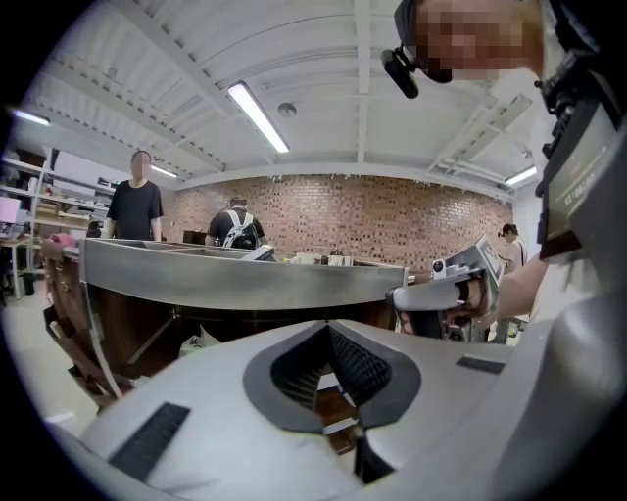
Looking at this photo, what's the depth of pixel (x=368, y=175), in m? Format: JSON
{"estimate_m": 2.11}
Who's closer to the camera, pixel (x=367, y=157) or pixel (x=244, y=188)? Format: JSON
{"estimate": "pixel (x=367, y=157)"}
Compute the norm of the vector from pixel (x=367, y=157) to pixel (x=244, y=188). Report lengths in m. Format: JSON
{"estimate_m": 2.18}
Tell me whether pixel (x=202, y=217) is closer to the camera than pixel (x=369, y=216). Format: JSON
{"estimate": false}
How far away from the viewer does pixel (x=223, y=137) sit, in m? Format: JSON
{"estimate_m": 1.68}
